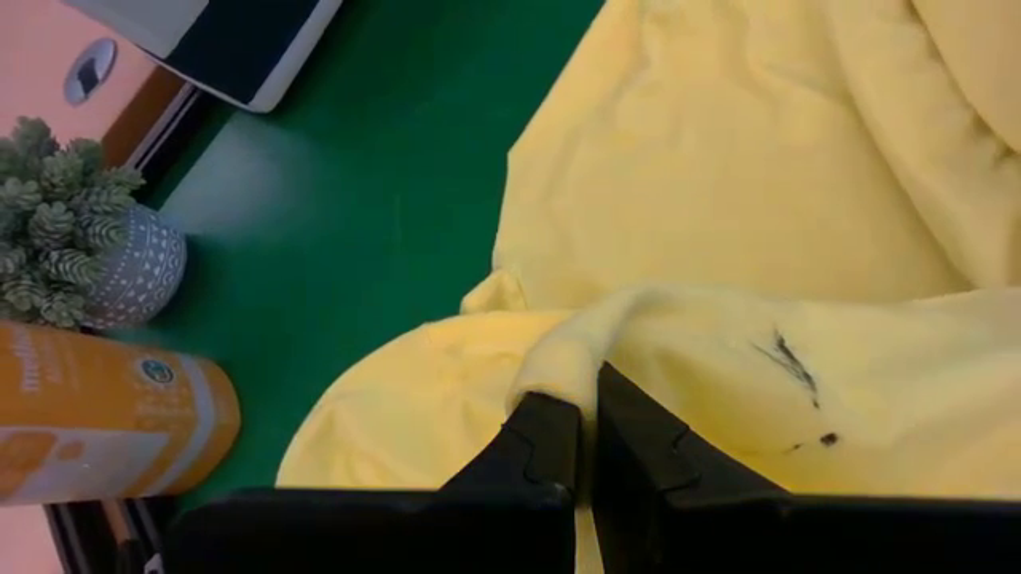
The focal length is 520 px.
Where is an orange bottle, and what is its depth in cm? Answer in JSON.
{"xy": [118, 412], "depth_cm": 25.8}
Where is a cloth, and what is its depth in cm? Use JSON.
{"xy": [760, 158], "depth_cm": 22.9}
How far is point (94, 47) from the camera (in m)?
0.510
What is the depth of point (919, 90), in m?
0.209
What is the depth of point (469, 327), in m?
0.244
